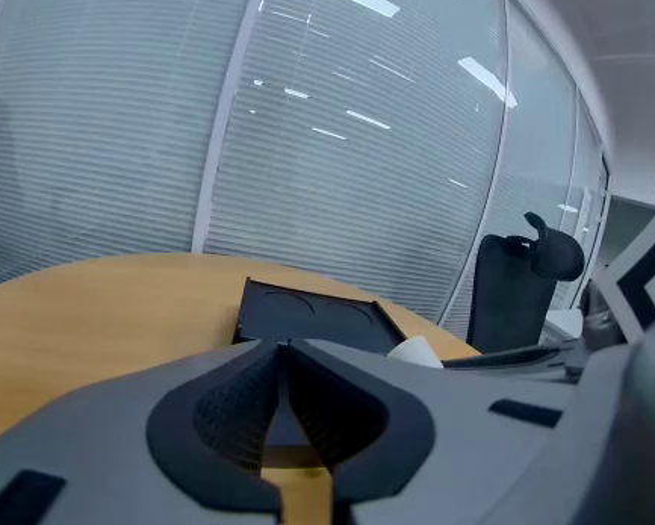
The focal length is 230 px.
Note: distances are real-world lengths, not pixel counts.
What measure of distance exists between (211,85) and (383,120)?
51.5cm

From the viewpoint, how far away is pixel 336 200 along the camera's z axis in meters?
0.68

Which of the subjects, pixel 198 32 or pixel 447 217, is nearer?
pixel 198 32

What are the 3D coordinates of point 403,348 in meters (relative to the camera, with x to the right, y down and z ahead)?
(0.054, 0.061, 0.160)

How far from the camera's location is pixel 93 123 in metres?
0.34

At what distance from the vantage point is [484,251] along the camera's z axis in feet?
1.91

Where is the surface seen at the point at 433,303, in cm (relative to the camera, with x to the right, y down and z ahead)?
(47.8, 18.8, 102.3)

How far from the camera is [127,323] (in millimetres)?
248

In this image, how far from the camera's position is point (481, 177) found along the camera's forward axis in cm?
87.7

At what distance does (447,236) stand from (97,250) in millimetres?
1237

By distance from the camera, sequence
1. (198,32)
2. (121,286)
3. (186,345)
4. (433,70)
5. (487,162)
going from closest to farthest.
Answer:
(186,345)
(121,286)
(198,32)
(433,70)
(487,162)

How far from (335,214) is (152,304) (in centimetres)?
54.0

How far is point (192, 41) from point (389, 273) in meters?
0.96

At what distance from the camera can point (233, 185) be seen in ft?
1.81

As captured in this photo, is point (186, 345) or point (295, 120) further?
point (295, 120)

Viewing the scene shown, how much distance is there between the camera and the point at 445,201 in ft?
2.75

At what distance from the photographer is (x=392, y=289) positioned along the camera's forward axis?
0.89 meters

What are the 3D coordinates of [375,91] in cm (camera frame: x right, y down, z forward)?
(16.8, -51.1, 59.0)

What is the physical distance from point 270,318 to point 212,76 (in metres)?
0.60

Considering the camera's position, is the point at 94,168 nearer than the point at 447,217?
Yes

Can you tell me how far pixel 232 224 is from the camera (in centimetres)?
58.9

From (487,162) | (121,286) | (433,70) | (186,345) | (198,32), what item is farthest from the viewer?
(487,162)

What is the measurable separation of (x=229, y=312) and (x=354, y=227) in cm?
48.5
